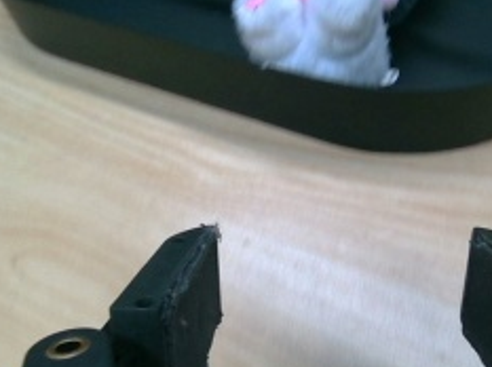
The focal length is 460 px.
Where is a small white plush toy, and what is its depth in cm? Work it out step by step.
Pixel: (313, 32)
Endpoints: (241, 39), (387, 39)
Size in the image = 387 - 241 = 146 px
Physical size: about 5.0 cm
Distance = focal length * physical size / size in the image = 460 * 5.0 / 146 = 15.8 cm
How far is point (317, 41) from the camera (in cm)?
15.2
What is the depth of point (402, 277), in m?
0.145
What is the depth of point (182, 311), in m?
0.075
